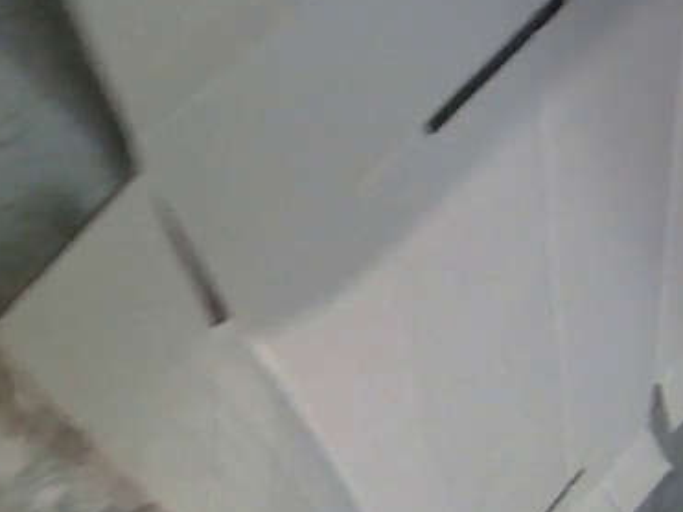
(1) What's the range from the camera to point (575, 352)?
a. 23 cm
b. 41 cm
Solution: a
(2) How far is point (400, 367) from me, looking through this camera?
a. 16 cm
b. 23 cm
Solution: a
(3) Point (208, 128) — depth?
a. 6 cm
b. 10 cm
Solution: b
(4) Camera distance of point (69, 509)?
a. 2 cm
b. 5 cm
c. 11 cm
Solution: c
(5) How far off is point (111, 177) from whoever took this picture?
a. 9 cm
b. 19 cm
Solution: a
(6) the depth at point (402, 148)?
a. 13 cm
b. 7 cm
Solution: a
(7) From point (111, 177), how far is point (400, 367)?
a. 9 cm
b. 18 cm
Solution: a
